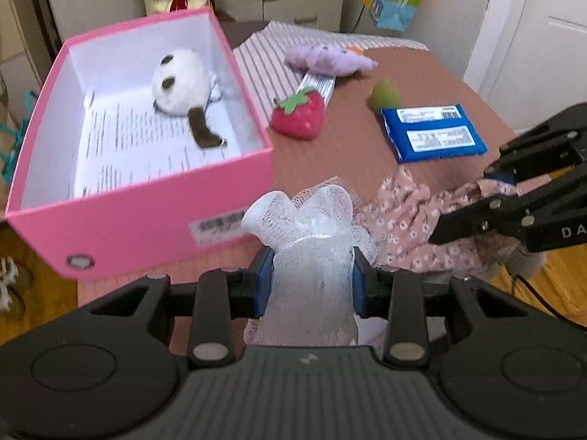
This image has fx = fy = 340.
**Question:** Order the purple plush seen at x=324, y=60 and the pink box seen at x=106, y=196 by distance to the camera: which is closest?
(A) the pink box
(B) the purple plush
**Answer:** (A)

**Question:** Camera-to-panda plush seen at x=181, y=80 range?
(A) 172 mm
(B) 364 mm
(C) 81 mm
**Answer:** (B)

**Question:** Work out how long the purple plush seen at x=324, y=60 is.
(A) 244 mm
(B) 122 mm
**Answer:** (B)

